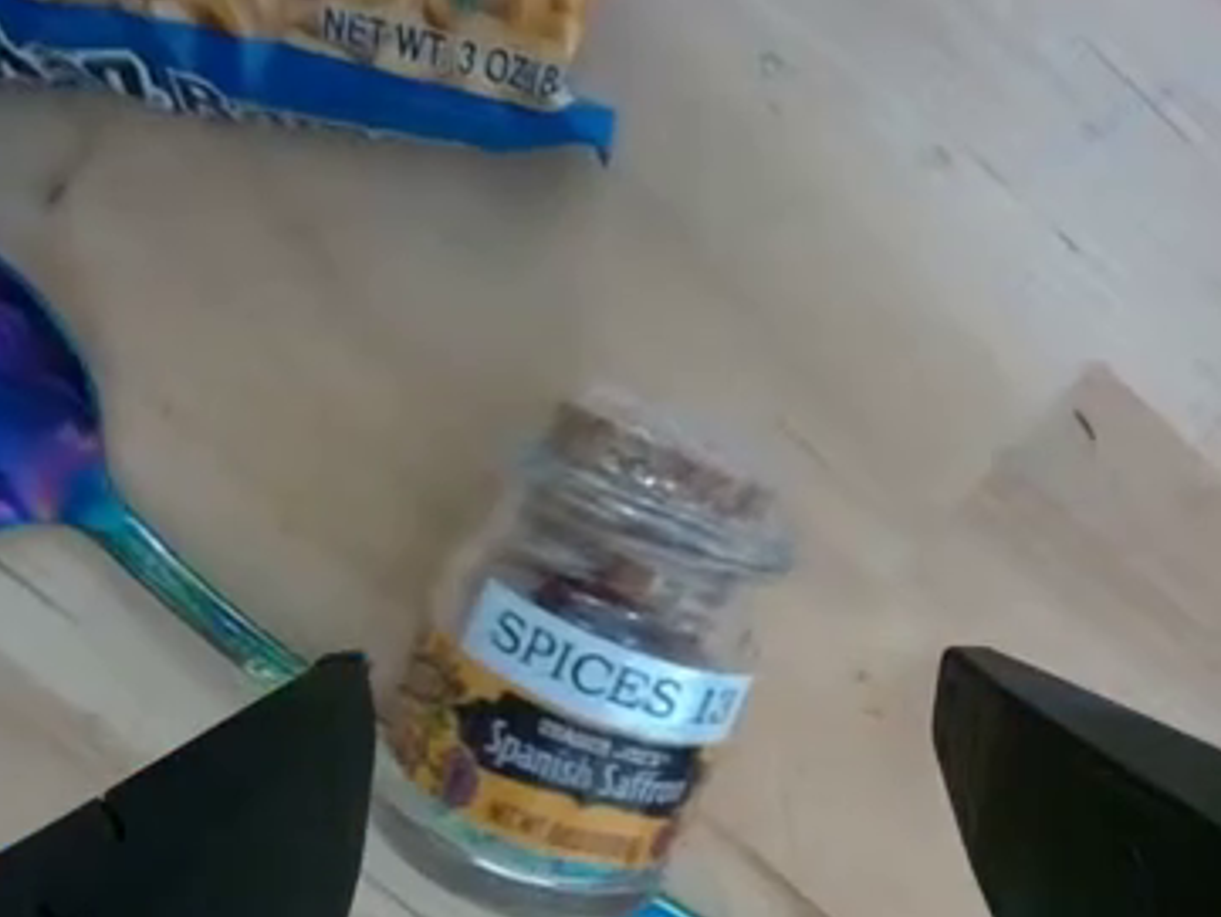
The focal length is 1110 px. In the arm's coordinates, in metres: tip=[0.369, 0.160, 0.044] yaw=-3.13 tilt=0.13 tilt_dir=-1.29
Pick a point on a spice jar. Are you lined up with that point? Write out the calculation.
Spice jar: at (566, 702)
Spot straight below the gripper: (680, 654)
Error right in the image: about -0.013 m
Error up in the image: about -0.005 m
Image right, in the arm's axes = (cos(yaw), sin(yaw)) = (cos(-3.13), sin(-3.13)) = (-1.000, -0.012)
Image up, in the arm's axes = (-sin(yaw), cos(yaw)) = (0.012, -1.000)
Move = error right * image right + error up * image up = -0.013 * (-1.000, -0.012) + (-0.005) * (0.012, -1.000) = (0.013, 0.005) m
Target = tip + move = (0.369, 0.160) + (0.013, 0.005) = (0.382, 0.165) m
Distance to move = sqrt(0.013^2 + 0.005^2) = 0.014 m
Lined up (within 0.02 m)? 0.014 < 0.02, so yes
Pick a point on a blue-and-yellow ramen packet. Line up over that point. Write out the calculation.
Blue-and-yellow ramen packet: at (363, 25)
Spot straight below the gripper: (680, 654)
Error right in the image: about -0.036 m
Error up in the image: about 0.068 m
Image right, in the arm's axes = (cos(yaw), sin(yaw)) = (cos(-3.13), sin(-3.13)) = (-1.000, -0.012)
Image up, in the arm's axes = (-sin(yaw), cos(yaw)) = (0.012, -1.000)
Move = error right * image right + error up * image up = -0.036 * (-1.000, -0.012) + 0.068 * (0.012, -1.000) = (0.037, -0.068) m
Target = tip + move = (0.369, 0.160) + (0.037, -0.068) = (0.406, 0.092) m
Distance to move = sqrt(0.037^2 + (-0.068)^2) = 0.077 m
Lined up already (within 0.02 m)? 0.077 >= 0.02, so no
